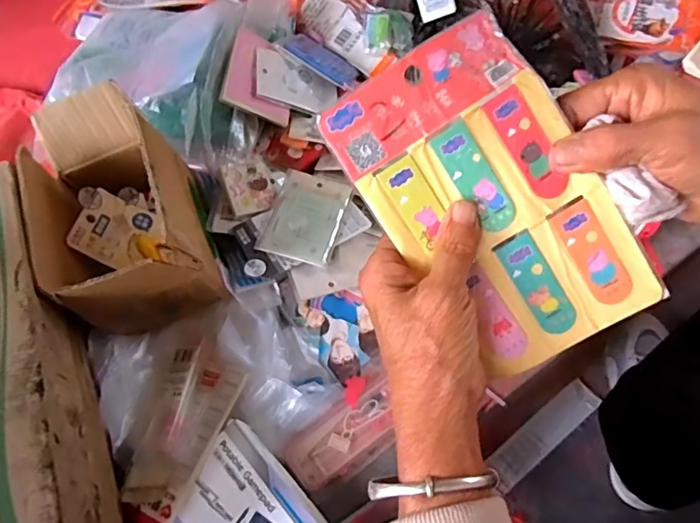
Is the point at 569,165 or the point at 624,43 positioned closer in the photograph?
the point at 569,165

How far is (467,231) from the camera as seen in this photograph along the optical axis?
0.260 m

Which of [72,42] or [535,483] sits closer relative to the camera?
[535,483]

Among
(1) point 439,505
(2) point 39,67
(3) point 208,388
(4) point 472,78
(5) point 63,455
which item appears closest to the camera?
(1) point 439,505

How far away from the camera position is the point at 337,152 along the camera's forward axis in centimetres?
26.4

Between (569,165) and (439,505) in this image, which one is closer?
(439,505)

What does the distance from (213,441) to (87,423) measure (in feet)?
0.383

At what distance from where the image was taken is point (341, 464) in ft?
1.668

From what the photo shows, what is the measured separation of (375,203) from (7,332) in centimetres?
33.1

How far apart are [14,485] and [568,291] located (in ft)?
1.277

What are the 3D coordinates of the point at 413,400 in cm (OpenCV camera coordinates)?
(3.0, 6.6, 24.7)

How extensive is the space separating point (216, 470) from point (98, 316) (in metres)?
0.191

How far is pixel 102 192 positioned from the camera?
1.854ft

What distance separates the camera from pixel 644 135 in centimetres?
23.9

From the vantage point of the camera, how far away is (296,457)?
1.696ft

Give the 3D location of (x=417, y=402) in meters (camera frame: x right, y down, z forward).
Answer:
(0.032, 0.067, 0.246)

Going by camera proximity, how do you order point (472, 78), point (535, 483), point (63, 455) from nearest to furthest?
point (472, 78) < point (63, 455) < point (535, 483)

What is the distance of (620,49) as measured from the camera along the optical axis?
0.704 metres

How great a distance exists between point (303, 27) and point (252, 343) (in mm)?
477

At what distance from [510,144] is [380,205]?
0.072 meters

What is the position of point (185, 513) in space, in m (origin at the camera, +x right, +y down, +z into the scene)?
(-0.153, 0.235, 0.477)

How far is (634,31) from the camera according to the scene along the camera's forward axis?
69.6 centimetres

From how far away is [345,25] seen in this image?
73.8cm
